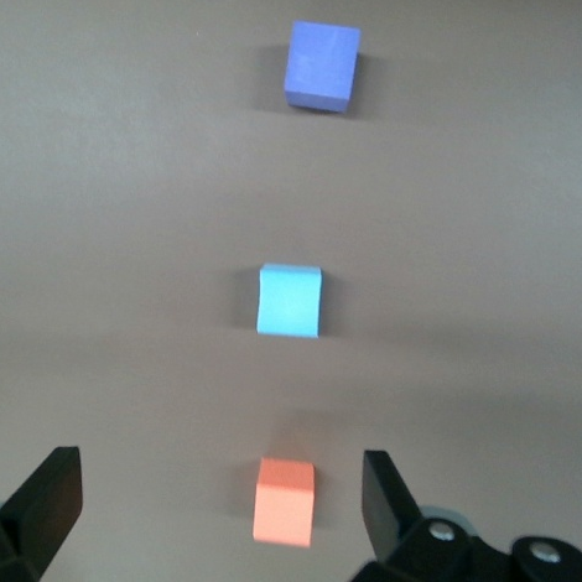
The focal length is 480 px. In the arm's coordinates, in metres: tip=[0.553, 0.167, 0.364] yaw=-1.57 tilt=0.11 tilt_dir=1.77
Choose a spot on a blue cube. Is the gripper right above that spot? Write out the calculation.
Blue cube: at (290, 300)
Spot straight below the gripper: (276, 305)
Gap right in the picture ≈ 0.014 m
Gap up in the picture ≈ 0.005 m
Picture right, in the arm's axes = (cos(yaw), sin(yaw)) = (cos(-1.57), sin(-1.57)) = (0.001, -1.000)
Picture up, in the arm's axes = (-sin(yaw), cos(yaw)) = (1.000, 0.001)
Move = gap right × picture right + gap up × picture up = 0.014 × (0.001, -1.000) + 0.005 × (1.000, 0.001) = (0.005, -0.014) m
Target = tip + move = (0.553, 0.167) + (0.005, -0.014) = (0.558, 0.153) m
Distance to move = √(0.005² + (-0.014)²) = 0.015 m
Lined up (within 0.02 m)? 0.015 < 0.02, so yes
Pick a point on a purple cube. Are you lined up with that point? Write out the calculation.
Purple cube: at (323, 66)
Spot straight below the gripper: (276, 305)
Gap right in the picture ≈ 0.046 m
Gap up in the picture ≈ 0.219 m
Picture right, in the arm's axes = (cos(yaw), sin(yaw)) = (cos(-1.57), sin(-1.57)) = (0.001, -1.000)
Picture up, in the arm's axes = (-sin(yaw), cos(yaw)) = (1.000, 0.001)
Move = gap right × picture right + gap up × picture up = 0.046 × (0.001, -1.000) + 0.219 × (1.000, 0.001) = (0.219, -0.046) m
Target = tip + move = (0.553, 0.167) + (0.219, -0.046) = (0.772, 0.121) m
Distance to move = √(0.219² + (-0.046)²) = 0.224 m
Lined up (within 0.02 m)? 0.224 ≥ 0.02, so no
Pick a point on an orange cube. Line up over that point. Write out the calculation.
Orange cube: at (285, 502)
Spot straight below the gripper: (276, 305)
Gap right in the picture ≈ 0.007 m
Gap up in the picture ≈ -0.212 m
Picture right, in the arm's axes = (cos(yaw), sin(yaw)) = (cos(-1.57), sin(-1.57)) = (0.001, -1.000)
Picture up, in the arm's axes = (-sin(yaw), cos(yaw)) = (1.000, 0.001)
Move = gap right × picture right + gap up × picture up = 0.007 × (0.001, -1.000) + (-0.212) × (1.000, 0.001) = (-0.212, -0.007) m
Target = tip + move = (0.553, 0.167) + (-0.212, -0.007) = (0.341, 0.160) m
Distance to move = √((-0.212)² + (-0.007)²) = 0.212 m
Lined up before moving (within 0.02 m)? 0.212 ≥ 0.02, so no
